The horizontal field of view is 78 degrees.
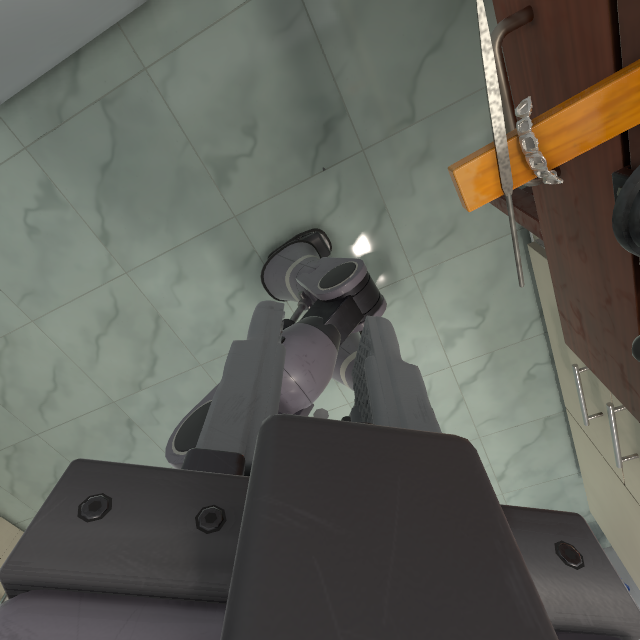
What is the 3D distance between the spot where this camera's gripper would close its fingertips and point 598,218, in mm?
270

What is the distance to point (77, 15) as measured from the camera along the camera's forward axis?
2.461 feet

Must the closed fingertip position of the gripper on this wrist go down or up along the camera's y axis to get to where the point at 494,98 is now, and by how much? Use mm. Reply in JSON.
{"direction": "up", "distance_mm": 115}

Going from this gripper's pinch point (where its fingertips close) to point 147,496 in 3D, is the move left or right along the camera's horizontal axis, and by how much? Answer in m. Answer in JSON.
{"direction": "left", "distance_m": 0.028}

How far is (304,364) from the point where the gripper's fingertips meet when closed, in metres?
0.447

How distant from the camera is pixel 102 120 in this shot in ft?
3.192

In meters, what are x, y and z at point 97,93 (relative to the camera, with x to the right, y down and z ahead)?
(-0.531, -0.541, 0.943)

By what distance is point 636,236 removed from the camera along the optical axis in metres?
0.230

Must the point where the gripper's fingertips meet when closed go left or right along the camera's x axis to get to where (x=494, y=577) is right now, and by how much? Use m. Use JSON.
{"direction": "right", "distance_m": 0.018}

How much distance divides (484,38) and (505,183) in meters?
0.069

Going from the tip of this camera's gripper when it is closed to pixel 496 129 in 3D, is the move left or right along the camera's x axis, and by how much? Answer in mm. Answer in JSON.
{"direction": "right", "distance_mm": 89}

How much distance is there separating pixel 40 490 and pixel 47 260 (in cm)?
114.1

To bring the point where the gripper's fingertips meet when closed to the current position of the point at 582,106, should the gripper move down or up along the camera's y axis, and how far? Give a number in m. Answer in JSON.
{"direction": "up", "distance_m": 0.113}

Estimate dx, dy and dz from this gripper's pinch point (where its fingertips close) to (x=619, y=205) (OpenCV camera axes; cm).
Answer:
(17.4, -7.4, 7.1)

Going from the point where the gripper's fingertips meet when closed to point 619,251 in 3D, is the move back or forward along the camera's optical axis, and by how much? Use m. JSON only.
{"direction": "forward", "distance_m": 0.134}

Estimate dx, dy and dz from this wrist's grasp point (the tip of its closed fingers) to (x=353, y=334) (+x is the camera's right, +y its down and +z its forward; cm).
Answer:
(9.7, 3.5, 98.4)

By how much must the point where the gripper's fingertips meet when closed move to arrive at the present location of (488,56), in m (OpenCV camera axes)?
(0.079, -0.130, 0.026)

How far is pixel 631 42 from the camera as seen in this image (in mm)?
203

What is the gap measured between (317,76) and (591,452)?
1.284m

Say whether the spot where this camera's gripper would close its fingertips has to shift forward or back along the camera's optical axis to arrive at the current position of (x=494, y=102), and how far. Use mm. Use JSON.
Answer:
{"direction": "forward", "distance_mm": 36}
